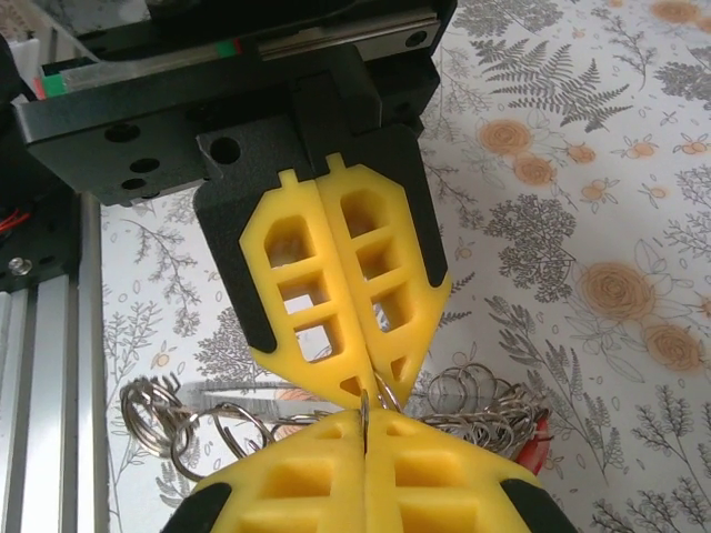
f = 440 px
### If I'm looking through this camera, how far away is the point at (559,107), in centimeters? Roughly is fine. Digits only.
35

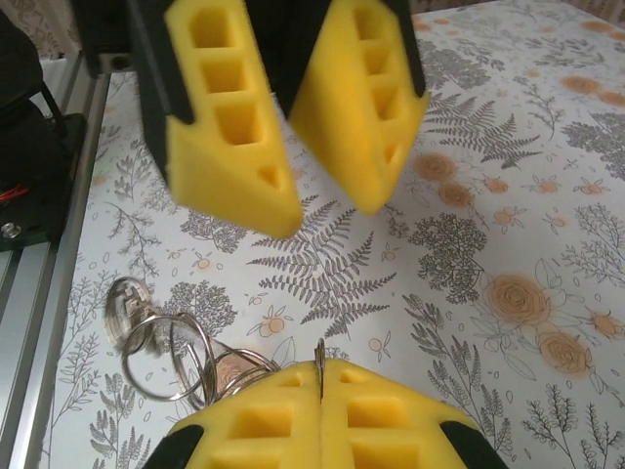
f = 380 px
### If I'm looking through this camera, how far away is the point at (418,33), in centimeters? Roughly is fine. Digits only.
56

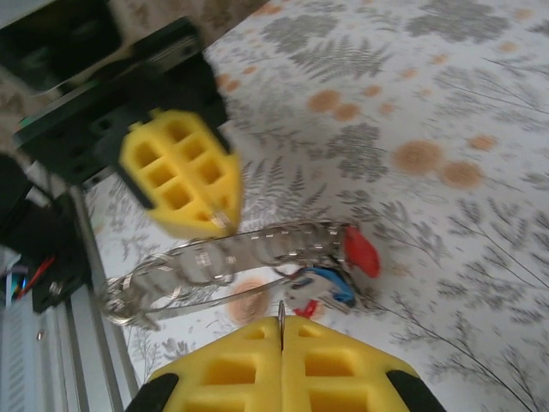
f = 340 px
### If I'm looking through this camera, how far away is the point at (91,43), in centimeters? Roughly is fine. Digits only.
13

